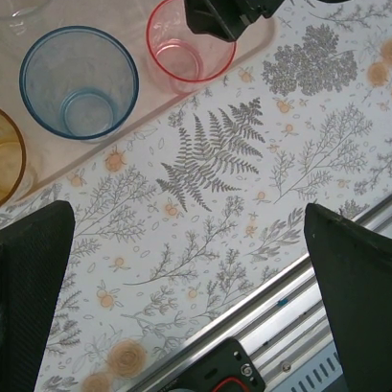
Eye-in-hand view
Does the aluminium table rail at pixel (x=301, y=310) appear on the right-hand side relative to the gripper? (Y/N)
Y.

